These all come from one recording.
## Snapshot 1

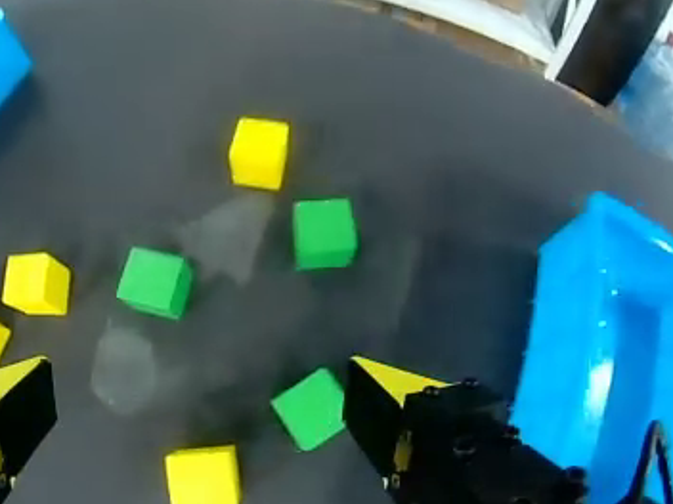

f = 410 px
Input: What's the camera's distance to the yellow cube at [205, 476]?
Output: roughly 15.6 cm
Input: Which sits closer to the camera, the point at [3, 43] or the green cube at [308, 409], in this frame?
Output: the green cube at [308, 409]
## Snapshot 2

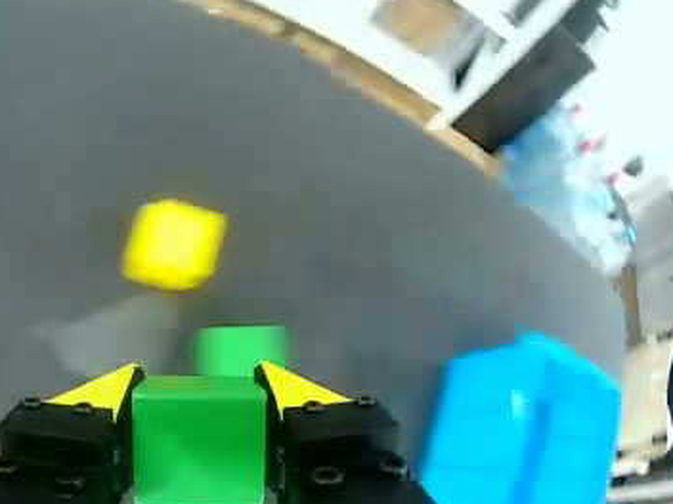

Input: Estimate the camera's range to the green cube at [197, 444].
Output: roughly 8.6 cm
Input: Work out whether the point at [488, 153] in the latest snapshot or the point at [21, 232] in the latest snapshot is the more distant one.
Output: the point at [488, 153] in the latest snapshot
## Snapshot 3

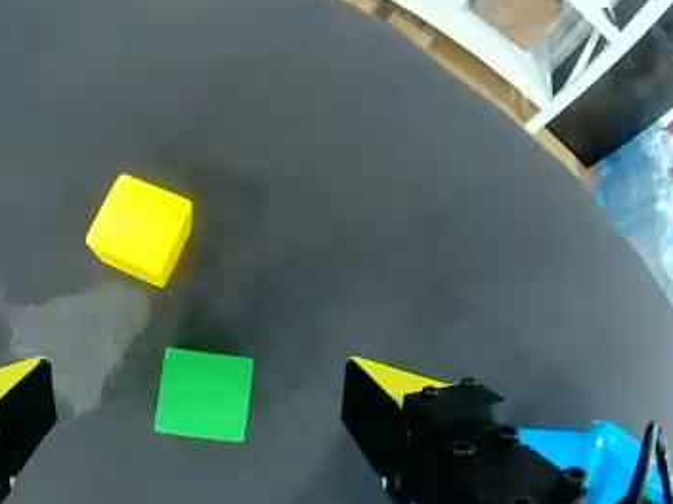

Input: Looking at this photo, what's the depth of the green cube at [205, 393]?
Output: roughly 11.8 cm
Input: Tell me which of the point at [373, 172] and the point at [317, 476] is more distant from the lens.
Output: the point at [373, 172]
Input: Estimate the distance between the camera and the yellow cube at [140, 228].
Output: roughly 12.3 cm
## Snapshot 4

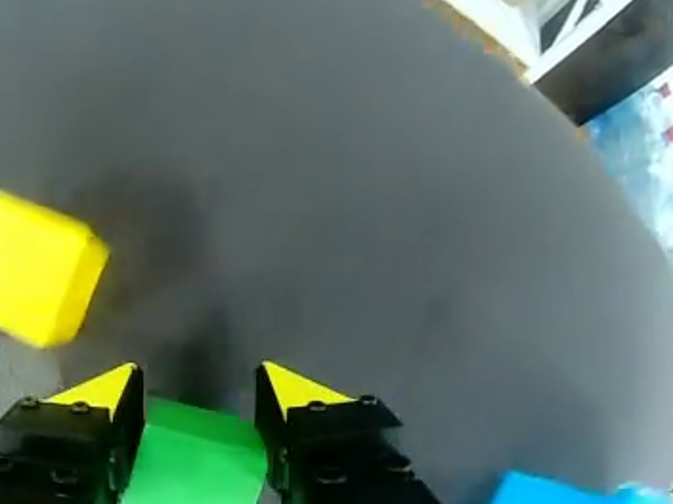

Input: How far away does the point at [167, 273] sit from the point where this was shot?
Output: roughly 11.4 cm
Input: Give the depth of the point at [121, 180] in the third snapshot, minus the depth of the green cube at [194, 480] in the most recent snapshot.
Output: 3.7 cm
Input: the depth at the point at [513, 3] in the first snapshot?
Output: roughly 123.2 cm
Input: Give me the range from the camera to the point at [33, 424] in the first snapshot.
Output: roughly 7.2 cm
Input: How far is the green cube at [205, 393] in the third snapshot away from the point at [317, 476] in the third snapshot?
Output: roughly 6.8 cm
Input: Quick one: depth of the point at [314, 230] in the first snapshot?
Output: roughly 20.9 cm
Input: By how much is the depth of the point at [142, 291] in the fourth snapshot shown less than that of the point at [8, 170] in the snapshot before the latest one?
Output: 2.4 cm
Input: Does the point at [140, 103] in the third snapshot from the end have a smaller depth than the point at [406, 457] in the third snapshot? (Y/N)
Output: N
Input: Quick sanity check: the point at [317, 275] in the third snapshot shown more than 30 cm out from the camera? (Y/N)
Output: N
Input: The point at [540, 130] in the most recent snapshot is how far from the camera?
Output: roughly 18.8 cm
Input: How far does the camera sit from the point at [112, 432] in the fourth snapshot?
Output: roughly 6.7 cm
